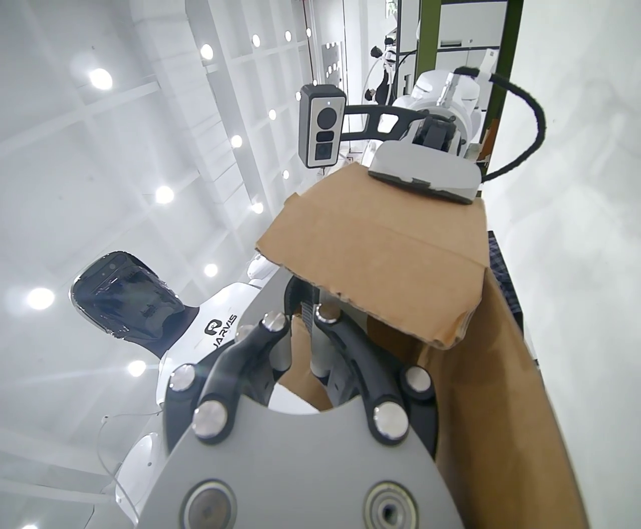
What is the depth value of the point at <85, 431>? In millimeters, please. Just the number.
3147
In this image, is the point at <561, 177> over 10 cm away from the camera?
yes
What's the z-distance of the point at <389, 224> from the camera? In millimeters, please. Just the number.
102
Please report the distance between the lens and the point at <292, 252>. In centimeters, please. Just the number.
9.3
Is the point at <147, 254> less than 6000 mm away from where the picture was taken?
yes
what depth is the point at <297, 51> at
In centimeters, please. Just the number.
544.4
